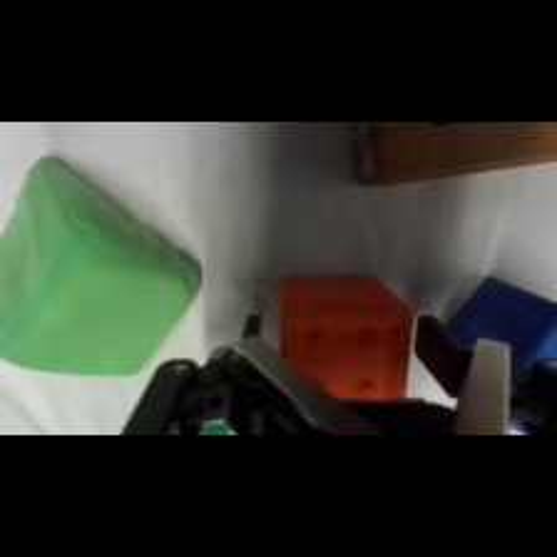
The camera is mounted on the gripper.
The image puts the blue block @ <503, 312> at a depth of 15.1 cm.
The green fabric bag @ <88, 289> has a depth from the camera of 12.7 cm.
